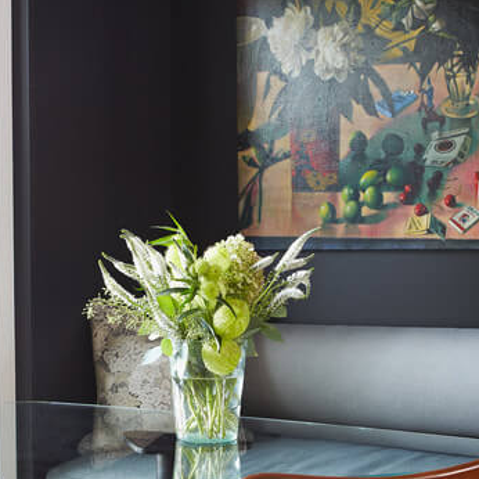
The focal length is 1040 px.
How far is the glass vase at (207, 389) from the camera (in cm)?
210.5
